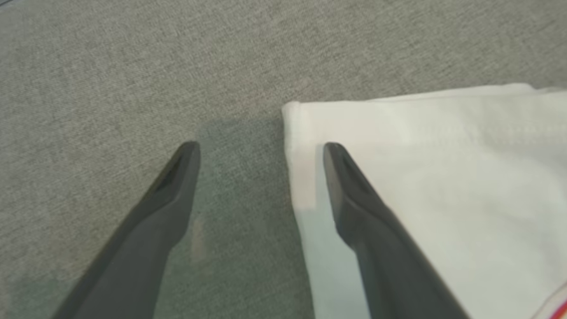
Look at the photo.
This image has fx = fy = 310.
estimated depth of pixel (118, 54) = 124 millimetres.
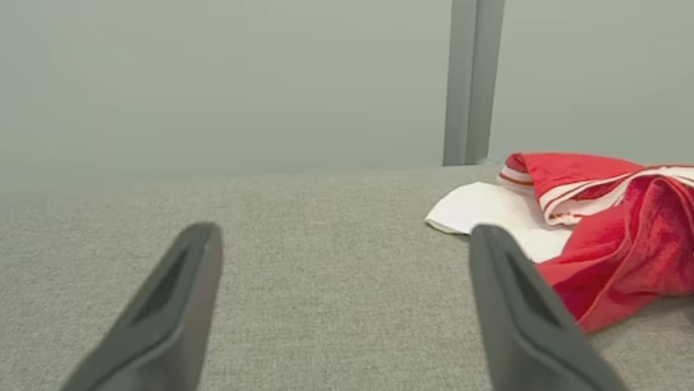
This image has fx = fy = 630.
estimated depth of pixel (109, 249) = 410 millimetres.
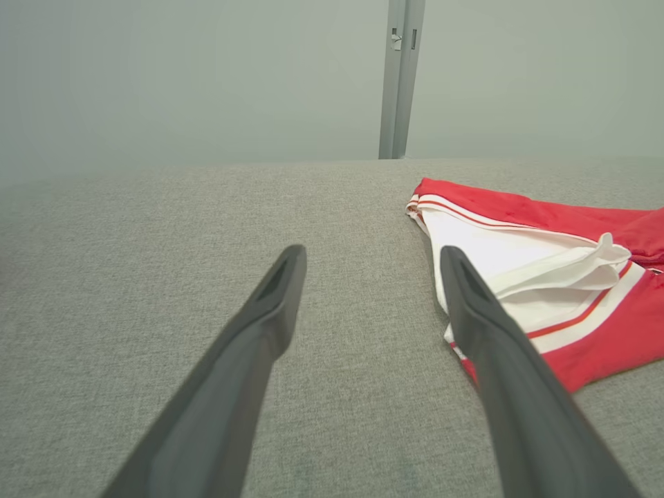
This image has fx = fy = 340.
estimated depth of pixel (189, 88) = 650 millimetres.
